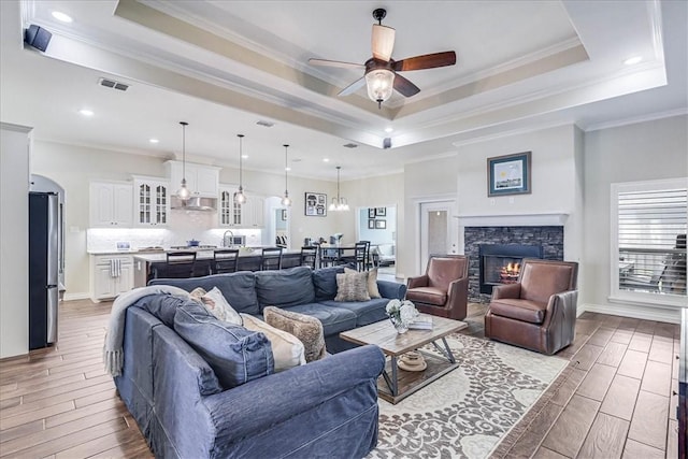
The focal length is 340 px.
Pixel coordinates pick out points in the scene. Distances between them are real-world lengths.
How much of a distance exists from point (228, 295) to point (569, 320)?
376 cm

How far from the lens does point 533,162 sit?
531 cm

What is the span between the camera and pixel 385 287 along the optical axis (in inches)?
172

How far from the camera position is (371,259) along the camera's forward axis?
10.4m

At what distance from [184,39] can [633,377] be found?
5264 millimetres

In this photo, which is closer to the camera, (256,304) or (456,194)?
(256,304)

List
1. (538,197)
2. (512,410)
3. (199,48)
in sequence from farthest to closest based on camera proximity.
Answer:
(538,197) → (199,48) → (512,410)

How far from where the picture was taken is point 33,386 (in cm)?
292

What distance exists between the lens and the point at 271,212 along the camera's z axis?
370 inches

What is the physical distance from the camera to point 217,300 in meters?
2.67

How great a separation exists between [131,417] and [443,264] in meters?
4.16

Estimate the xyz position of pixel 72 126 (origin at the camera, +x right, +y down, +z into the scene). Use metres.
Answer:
(-4.34, -1.65, 5.37)

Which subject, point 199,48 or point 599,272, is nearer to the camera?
point 199,48

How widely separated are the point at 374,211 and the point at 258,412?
10960mm

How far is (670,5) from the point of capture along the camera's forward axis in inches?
102

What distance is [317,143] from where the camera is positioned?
243 inches

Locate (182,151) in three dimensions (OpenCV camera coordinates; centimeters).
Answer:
(-338, -164, 700)

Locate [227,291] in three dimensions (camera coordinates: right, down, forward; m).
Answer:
(-1.16, 0.62, 3.34)

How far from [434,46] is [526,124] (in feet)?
7.13

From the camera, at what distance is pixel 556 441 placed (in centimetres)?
216

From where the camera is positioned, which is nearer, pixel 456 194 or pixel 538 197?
pixel 538 197

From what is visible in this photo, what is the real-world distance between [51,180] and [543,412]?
8072mm

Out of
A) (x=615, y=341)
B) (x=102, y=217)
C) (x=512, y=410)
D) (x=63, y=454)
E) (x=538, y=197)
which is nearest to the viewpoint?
(x=63, y=454)
